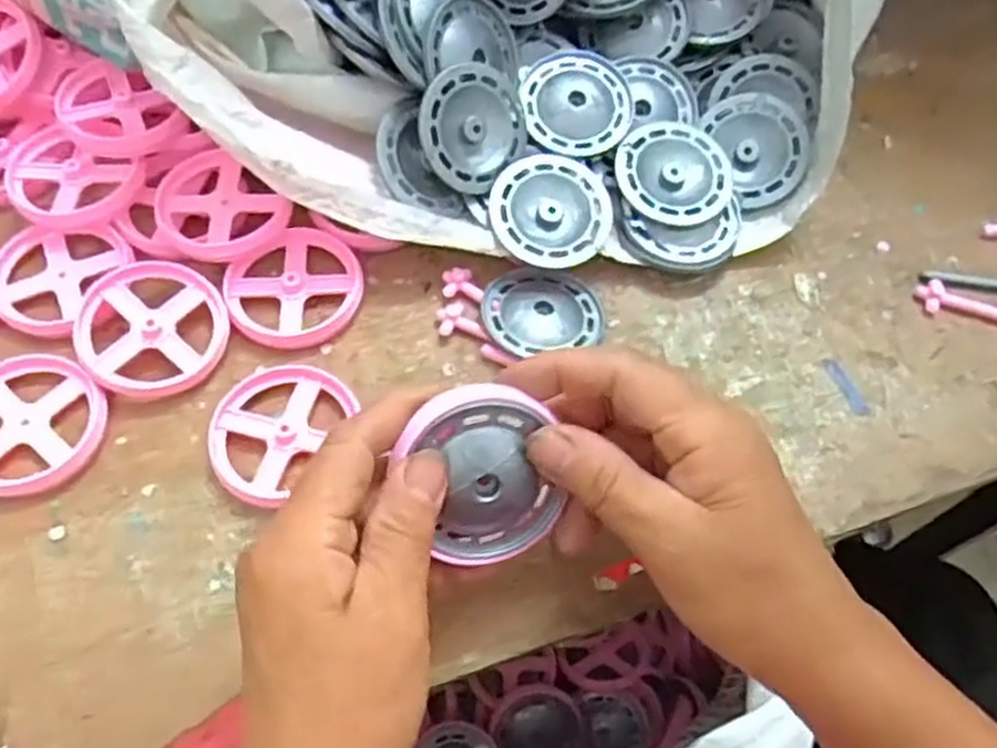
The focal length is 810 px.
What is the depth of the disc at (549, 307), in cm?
38.1
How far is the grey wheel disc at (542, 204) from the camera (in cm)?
38.4
